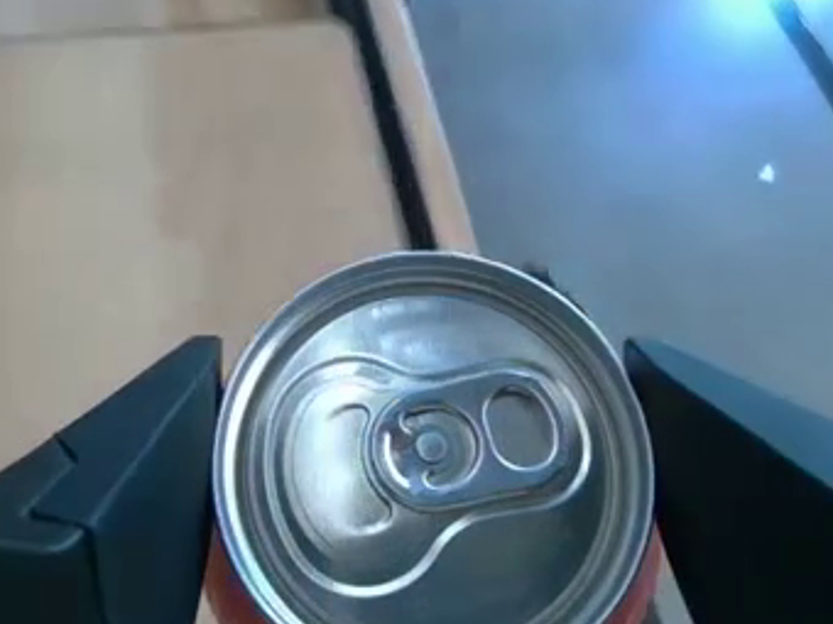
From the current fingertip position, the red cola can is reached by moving 2 mm to the left, 10 mm down and 22 mm back.
